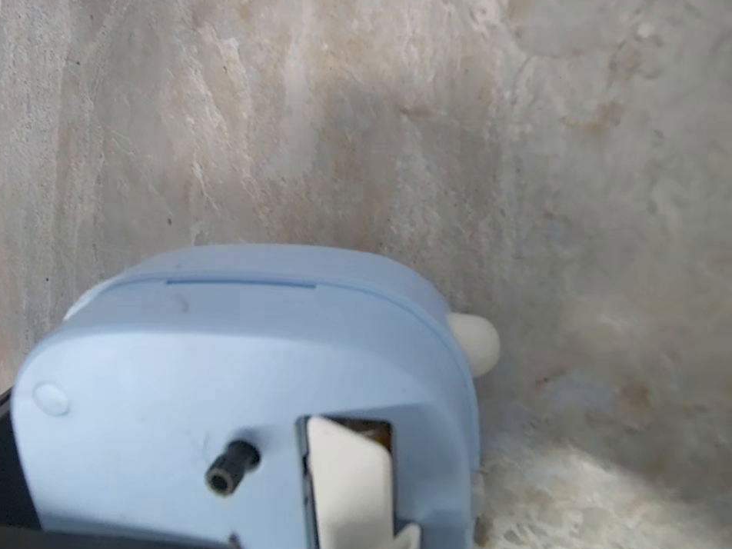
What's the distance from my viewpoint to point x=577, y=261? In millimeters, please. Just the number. 105
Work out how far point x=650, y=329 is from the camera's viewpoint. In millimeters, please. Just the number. 98
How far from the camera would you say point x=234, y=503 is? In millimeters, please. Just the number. 93
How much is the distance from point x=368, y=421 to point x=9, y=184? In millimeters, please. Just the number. 295
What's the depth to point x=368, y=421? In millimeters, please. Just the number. 83
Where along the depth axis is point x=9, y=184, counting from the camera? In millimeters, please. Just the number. 292
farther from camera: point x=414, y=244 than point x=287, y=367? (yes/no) yes
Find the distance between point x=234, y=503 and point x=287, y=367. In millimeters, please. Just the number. 30
